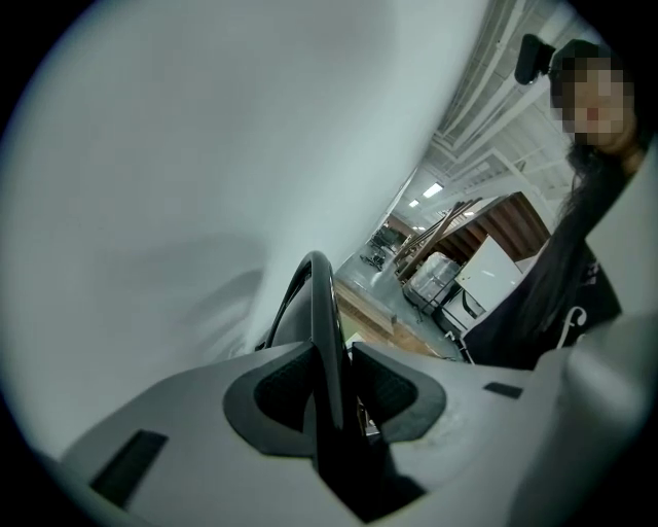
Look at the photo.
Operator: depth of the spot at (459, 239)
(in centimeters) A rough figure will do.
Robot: 286 cm
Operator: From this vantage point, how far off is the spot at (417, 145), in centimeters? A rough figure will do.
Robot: 109 cm
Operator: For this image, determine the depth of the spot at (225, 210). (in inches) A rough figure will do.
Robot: 7 in
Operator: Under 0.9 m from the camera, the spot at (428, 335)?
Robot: No
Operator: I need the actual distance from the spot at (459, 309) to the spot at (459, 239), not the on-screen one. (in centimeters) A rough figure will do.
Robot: 154 cm
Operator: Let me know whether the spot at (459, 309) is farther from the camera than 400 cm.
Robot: No
